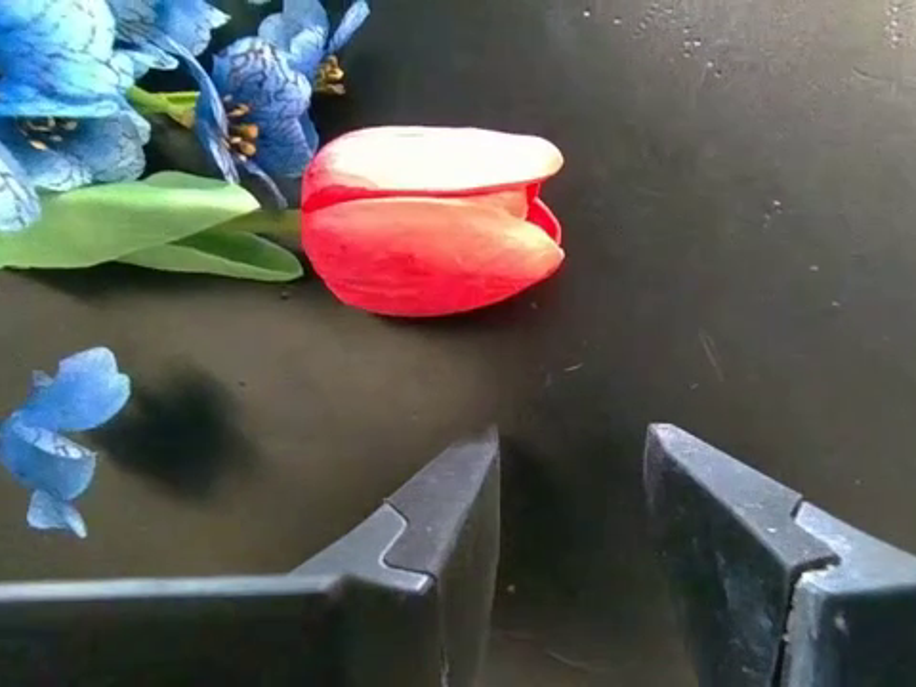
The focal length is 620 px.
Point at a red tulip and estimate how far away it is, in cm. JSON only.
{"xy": [432, 229], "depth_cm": 10.0}
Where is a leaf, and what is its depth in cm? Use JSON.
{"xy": [105, 220], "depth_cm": 10.3}
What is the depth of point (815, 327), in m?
0.128
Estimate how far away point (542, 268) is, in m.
0.107
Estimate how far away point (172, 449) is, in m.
0.126
